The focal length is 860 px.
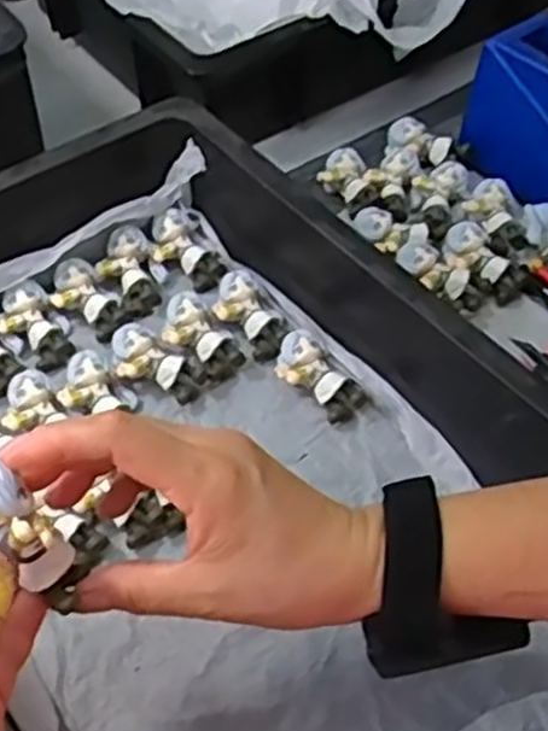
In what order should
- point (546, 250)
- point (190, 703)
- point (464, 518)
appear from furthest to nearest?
point (546, 250), point (190, 703), point (464, 518)

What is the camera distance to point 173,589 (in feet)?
1.03

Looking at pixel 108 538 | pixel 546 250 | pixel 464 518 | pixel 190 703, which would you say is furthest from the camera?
pixel 546 250

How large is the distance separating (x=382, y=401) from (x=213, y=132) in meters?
0.21

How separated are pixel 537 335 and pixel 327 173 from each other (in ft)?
0.65

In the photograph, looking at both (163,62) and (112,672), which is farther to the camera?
(163,62)

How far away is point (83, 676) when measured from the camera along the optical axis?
1.368 ft

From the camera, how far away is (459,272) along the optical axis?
0.59 metres

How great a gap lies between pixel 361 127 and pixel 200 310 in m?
0.29

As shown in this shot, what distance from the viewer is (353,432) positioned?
523 mm

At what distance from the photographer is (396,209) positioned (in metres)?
0.63

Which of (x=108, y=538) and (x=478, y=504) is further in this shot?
(x=108, y=538)

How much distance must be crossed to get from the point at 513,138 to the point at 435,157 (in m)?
0.06

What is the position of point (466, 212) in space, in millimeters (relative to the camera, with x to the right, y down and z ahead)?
(138, -107, 637)

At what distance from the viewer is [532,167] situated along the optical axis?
635 millimetres

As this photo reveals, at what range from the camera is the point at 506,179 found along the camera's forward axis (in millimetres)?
659

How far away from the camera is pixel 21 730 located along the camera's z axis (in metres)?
0.38

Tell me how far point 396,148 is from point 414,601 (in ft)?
1.45

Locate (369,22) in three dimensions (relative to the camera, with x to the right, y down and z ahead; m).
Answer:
(0.070, -0.250, 0.663)

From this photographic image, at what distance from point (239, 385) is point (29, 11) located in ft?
1.55

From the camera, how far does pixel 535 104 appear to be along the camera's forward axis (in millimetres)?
613

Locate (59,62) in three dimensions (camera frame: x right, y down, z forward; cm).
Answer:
(-18.7, -26.1, 77.0)
